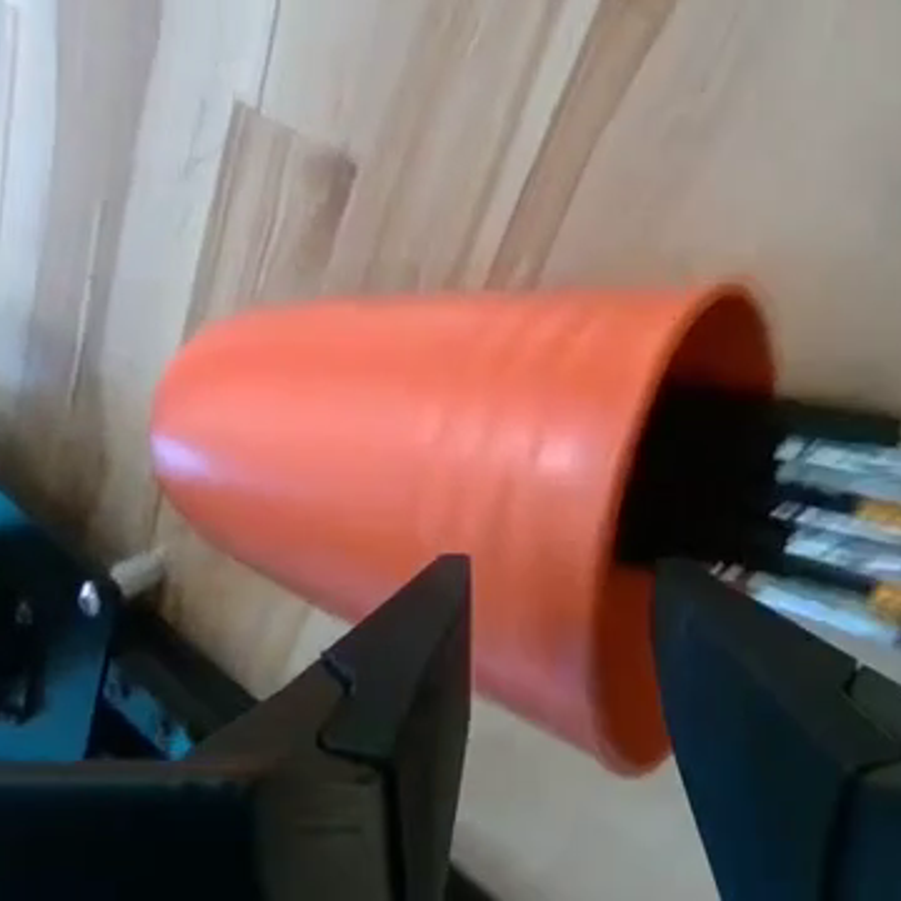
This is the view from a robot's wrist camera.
How much up or down, in tool terms, separates the jaws' aim from the red cup at x=424, y=451 (cm)? Tell me briefly. 1.3cm up.
right shift needed to reach the red cup at x=424, y=451? Nope.
how far in front of the tool tip is the red cup at x=424, y=451, along the approach
(in cm) Tell me briefly. Close to 2.3cm.
